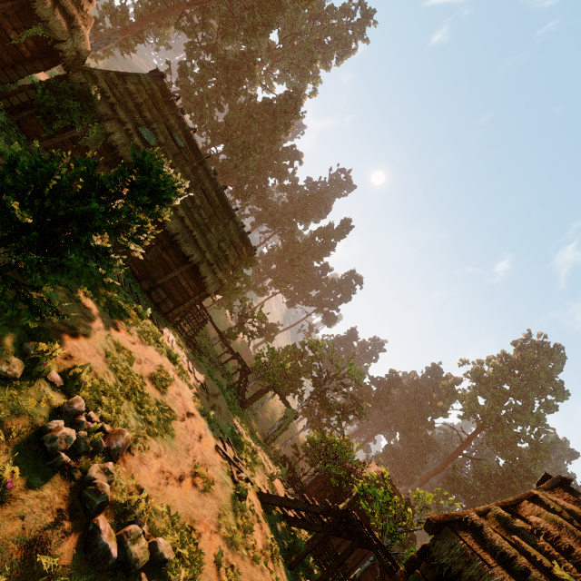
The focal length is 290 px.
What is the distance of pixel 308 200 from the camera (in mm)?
59062

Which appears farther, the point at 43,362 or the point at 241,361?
the point at 241,361

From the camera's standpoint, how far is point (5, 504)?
11.1 feet

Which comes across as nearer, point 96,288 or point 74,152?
point 96,288

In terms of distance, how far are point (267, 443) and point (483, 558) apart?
74.3 feet

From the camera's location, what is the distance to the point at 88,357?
253 inches

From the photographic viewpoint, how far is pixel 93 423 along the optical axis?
200 inches

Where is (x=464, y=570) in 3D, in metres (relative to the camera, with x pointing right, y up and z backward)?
(3.16, -5.09, -5.28)

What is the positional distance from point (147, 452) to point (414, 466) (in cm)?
6664

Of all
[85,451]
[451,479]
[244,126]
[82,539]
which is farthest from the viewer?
[451,479]

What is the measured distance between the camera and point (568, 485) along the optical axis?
876cm

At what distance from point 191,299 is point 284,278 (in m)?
43.9

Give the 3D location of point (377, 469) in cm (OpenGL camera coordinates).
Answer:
(666, -1377, -2231)

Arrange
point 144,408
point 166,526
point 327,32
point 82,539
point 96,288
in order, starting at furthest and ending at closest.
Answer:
point 327,32, point 96,288, point 144,408, point 166,526, point 82,539

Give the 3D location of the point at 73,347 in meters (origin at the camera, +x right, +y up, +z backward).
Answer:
(-4.64, -1.22, -6.22)

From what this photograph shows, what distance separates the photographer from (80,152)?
45.7 feet

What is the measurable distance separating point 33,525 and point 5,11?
1683 centimetres

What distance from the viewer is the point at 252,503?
862cm

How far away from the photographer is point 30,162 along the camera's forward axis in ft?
9.94

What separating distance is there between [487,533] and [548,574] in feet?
3.26

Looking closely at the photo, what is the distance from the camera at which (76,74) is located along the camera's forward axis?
13.0 metres

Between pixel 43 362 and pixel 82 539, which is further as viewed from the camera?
pixel 43 362

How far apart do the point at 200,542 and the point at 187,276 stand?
13766mm
